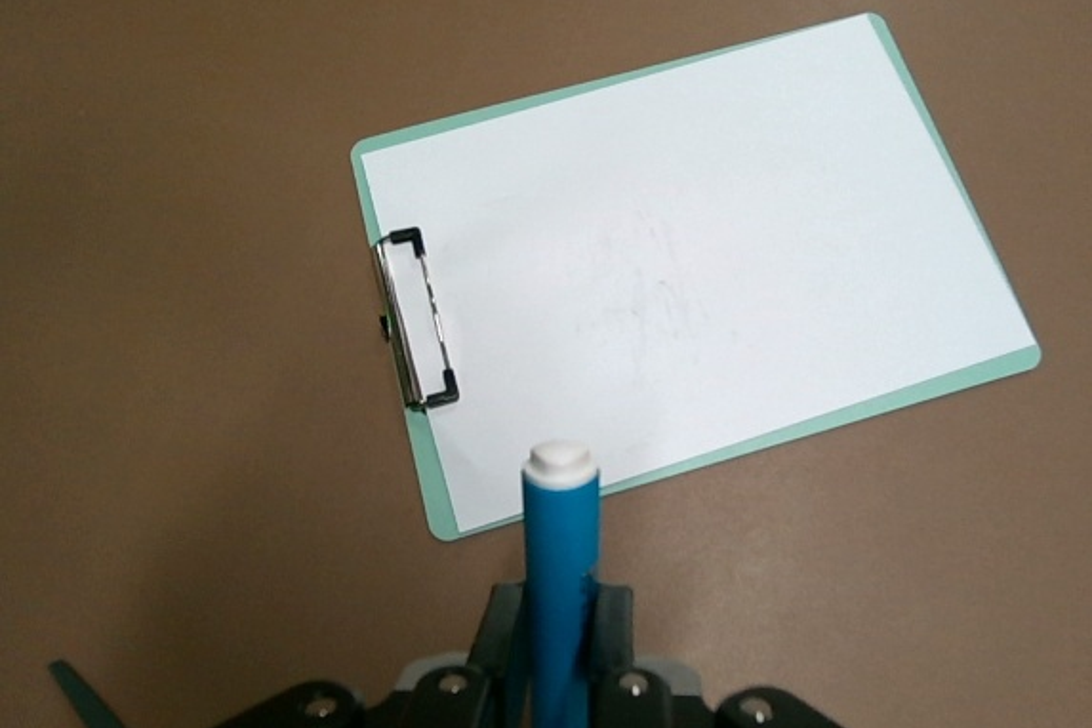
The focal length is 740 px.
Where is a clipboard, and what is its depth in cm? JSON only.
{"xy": [709, 258], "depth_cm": 38.0}
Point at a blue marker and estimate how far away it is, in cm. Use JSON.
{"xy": [561, 486], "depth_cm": 14.9}
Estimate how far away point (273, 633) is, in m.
0.331
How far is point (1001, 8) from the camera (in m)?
0.425
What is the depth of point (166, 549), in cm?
34.2
